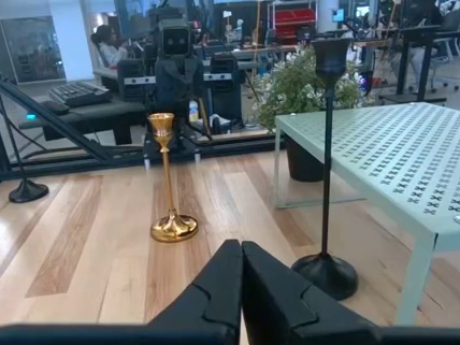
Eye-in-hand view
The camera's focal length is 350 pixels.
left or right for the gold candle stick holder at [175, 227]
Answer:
Left, I think.
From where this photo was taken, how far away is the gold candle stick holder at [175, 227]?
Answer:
Around 0.473 m.
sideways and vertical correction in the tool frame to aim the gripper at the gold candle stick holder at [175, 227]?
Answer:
Go 0.054 m to the left and 0.151 m down.
